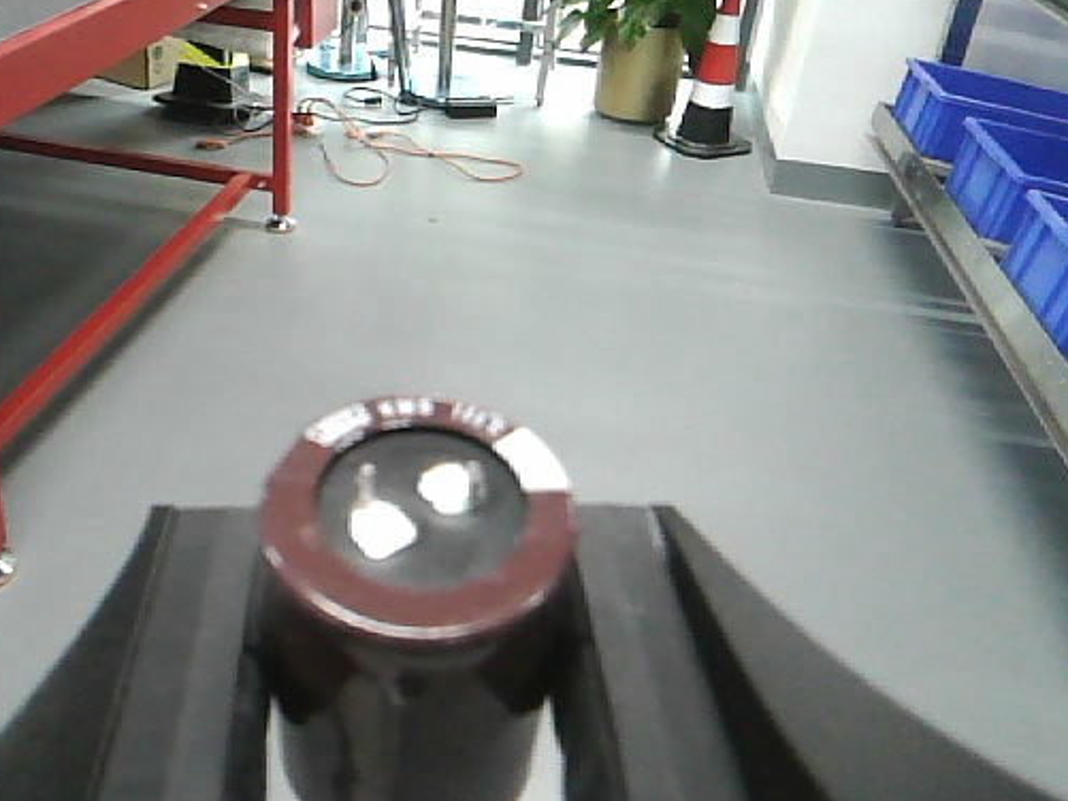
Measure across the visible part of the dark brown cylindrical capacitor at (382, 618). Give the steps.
Actual size ≈ 2.5 cm
Edges: (265, 618), (557, 618)
Size in the image = 557 − 265 = 292 px
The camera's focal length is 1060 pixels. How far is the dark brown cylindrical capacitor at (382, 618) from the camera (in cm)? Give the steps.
Distance from the camera = focal length × actual size / size in the image = 1060 × 2.5 / 292 = 9.1 cm
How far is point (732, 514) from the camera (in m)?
1.807
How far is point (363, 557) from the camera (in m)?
0.093
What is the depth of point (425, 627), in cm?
8.8
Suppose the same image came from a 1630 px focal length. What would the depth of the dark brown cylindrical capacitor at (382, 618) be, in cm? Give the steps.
Distance from the camera = focal length × actual size / size in the image = 1630 × 2.5 / 292 = 14.0 cm
